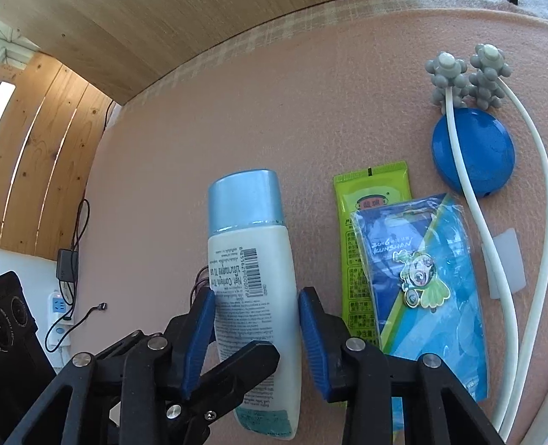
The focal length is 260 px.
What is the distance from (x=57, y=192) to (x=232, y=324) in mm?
557

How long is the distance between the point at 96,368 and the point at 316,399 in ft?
0.41

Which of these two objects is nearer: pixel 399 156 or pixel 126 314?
pixel 399 156

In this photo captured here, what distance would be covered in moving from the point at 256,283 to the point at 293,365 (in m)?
0.04

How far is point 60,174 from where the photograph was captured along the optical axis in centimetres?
42.5

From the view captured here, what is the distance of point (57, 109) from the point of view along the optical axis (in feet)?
1.30

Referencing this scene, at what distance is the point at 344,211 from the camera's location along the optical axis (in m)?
0.14

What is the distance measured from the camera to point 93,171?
1.511 ft

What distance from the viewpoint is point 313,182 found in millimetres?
166

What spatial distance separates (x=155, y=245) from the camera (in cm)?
25.2

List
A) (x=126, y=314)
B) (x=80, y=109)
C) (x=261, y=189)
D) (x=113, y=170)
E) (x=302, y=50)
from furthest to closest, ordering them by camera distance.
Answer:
(x=80, y=109) → (x=113, y=170) → (x=126, y=314) → (x=302, y=50) → (x=261, y=189)

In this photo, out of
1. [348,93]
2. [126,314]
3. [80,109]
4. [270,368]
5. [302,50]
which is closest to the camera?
[270,368]

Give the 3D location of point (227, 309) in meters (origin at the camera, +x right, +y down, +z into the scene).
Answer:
(-0.022, 0.041, 0.116)

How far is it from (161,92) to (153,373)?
0.40m

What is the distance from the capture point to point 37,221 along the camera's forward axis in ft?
1.27

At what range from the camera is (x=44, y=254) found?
0.40m

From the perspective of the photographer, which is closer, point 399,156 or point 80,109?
point 399,156

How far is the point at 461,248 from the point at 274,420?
4.89 inches

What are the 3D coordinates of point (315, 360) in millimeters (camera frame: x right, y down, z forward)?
(15, 48, 81)

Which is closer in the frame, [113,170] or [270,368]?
[270,368]

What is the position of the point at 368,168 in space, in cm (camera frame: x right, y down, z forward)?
(5.6, -3.2, 14.7)

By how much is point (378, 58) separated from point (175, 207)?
22.5 cm

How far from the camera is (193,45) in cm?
29.1
